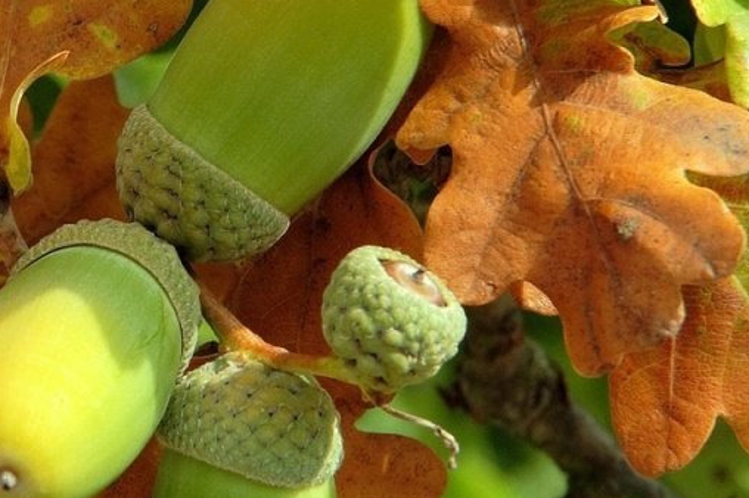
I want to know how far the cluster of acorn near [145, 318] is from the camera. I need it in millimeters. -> 228 millimeters or so.
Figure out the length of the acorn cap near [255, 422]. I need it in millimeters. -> I make the acorn cap near [255, 422] about 15 millimeters.
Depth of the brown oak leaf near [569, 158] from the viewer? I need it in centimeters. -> It's roughly 23.2 centimeters from the lens.
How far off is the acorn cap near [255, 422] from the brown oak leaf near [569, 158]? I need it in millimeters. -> Roughly 35 millimeters in a straight line.
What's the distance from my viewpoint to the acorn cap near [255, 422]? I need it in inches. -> Maybe 9.0 inches.
